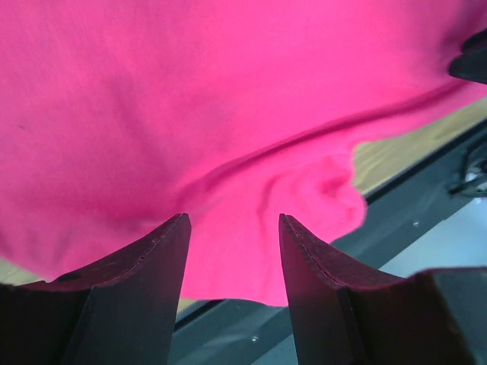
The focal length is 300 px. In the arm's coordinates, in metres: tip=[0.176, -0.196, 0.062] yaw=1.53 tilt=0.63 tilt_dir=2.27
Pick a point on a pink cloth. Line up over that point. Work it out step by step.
Pink cloth: pixel (222, 112)
Going straight down, the gripper lands at: (199, 181)
Error right in the image ≈ 0.018 m
Error up in the image ≈ 0.042 m
Image right, in the arm's axes = (cos(yaw), sin(yaw)) = (cos(1.53), sin(1.53)) = (0.041, 0.999)
Image up, in the arm's axes = (-sin(yaw), cos(yaw)) = (-0.999, 0.041)
Move = error right × image right + error up × image up = 0.018 × (0.041, 0.999) + 0.042 × (-0.999, 0.041) = (-0.041, 0.020) m
New position = tip + move = (0.176, -0.196) + (-0.041, 0.020) = (0.135, -0.176) m
Length of the move = √((-0.041)² + 0.020²) = 0.046 m
Already lined up (within 0.02 m)? 0.046 ≥ 0.02, so no
